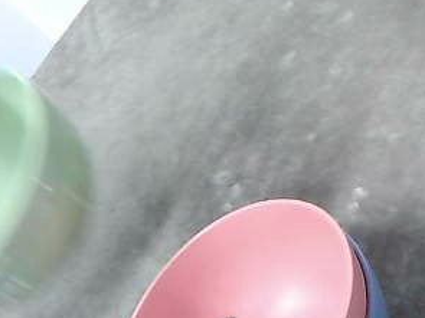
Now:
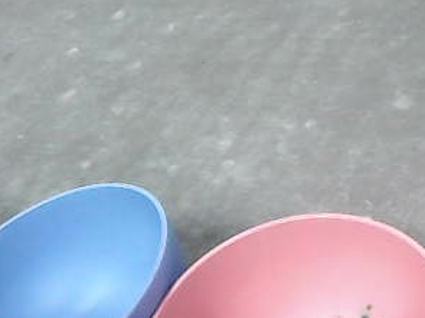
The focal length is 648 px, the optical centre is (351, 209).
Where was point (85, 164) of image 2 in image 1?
[311, 137]
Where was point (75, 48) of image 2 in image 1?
[290, 1]
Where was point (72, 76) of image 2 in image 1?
[290, 36]
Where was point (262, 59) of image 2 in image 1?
out of view
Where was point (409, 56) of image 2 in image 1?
out of view
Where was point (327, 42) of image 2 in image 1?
out of view
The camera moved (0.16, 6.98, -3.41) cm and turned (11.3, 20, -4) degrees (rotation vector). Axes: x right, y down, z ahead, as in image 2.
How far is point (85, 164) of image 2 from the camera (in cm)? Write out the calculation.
Match in image 1: (311, 137)
Lens distortion: small
Corrected for the turn = (311, 137) rotated by (-11.3, -20, 4) degrees = (70, 255)
Shift in y = 255 - 164 = 91 px
Pixels from centre = 255 - 209 = 46 px
Depth = (focal length · move down - pixels from centre · move ahead) / shift = (648 · 6.98 - 46 · (-3.41)) / 91 = (4523.04 - (-156.86)) / 91 = 4679.9 / 91 = 51.4 cm
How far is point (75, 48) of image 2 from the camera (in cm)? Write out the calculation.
Match in image 1: (290, 1)
Lens distortion: small
Corrected for the turn = (290, 1) rotated by (-11.3, -20, 4) degrees = (63, 111)
Shift in y = 111 - 48 = 63 px
Pixels from centre = 111 - 209 = -98 px
Depth = (focal length · move down - pixels from centre · move ahead) / shift = (648 · 6.98 - (-98) · (-3.41)) / 63 = (4523.04 - 334.18) / 63 = 4188.86 / 63 = 66.5 cm
